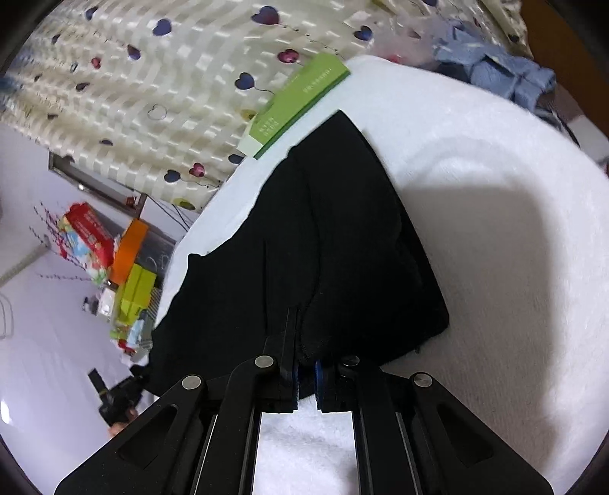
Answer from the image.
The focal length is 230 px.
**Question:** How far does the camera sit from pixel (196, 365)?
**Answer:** 22.6 cm.

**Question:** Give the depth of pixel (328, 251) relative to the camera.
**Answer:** 13.6 cm.

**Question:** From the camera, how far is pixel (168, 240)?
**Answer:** 85.2 cm.

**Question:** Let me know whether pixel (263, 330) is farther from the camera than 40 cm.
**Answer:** Nope.

